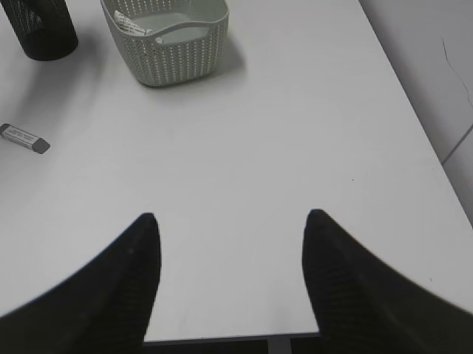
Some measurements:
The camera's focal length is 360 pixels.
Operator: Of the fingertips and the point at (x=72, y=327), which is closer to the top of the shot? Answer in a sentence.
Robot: The fingertips are closer to the top edge than the point at (x=72, y=327).
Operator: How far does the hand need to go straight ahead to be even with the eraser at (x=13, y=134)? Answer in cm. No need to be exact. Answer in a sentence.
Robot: The approach-axis offset between the TCP and the eraser at (x=13, y=134) is 31 cm.
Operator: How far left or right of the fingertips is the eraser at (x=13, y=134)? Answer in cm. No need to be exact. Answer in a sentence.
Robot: Lining my fingers up with the eraser at (x=13, y=134) takes a sideways move of 25 cm left.
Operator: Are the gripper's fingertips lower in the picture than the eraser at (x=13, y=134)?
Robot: Yes.
